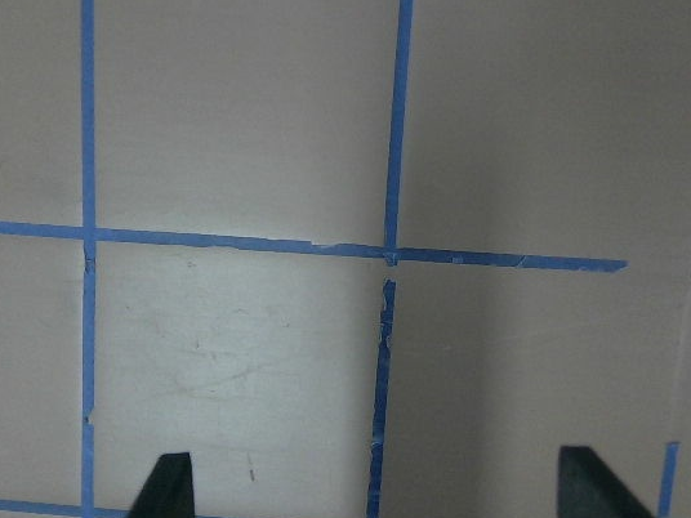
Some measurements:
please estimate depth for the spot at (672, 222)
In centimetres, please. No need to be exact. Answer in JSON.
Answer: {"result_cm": 47}
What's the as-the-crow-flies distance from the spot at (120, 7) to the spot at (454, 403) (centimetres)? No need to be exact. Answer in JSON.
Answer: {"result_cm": 41}
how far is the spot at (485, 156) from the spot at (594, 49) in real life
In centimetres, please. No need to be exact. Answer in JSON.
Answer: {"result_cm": 11}
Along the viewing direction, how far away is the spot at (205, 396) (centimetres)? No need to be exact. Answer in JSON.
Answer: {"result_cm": 49}
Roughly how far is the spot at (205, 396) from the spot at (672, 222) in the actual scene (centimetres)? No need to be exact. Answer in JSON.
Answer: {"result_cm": 40}
